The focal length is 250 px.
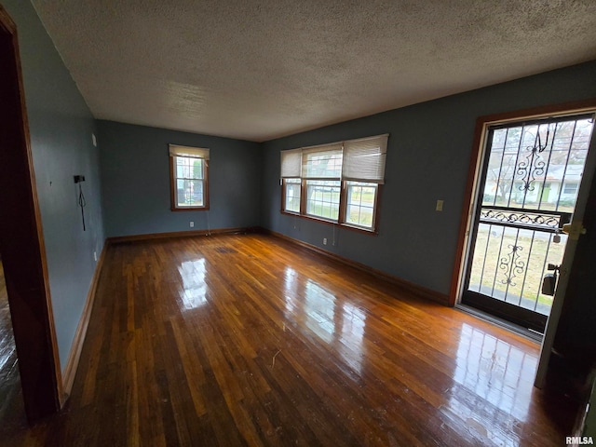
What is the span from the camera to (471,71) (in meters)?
2.14

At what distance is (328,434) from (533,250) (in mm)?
2592

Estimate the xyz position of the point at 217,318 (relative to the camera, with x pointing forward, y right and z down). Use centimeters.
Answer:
(239, -79, 93)

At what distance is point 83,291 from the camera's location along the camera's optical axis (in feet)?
7.57

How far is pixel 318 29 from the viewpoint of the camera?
5.36ft

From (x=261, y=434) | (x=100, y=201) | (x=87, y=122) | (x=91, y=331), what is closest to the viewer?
(x=261, y=434)

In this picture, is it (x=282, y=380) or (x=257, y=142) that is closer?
(x=282, y=380)

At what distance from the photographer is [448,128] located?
2760mm

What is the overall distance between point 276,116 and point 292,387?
3584 mm

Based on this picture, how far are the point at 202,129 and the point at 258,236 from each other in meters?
2.65

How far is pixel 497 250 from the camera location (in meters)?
2.66

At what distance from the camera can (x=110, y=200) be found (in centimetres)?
477

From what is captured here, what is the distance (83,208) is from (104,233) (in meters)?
2.43

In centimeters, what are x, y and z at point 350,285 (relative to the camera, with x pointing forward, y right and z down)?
(331, 71, 84)

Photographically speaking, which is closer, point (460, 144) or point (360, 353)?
point (360, 353)

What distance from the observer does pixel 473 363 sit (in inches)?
75.3

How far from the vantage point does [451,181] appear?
2.78m

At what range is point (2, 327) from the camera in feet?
6.97

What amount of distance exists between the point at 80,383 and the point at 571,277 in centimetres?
336

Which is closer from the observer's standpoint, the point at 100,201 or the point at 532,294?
the point at 532,294

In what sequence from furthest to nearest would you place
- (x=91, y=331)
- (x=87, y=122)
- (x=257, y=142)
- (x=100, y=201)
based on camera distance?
(x=257, y=142), (x=100, y=201), (x=87, y=122), (x=91, y=331)

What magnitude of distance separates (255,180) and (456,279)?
500 cm

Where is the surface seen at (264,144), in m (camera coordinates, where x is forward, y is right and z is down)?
(6.28, -0.87, -2.01)
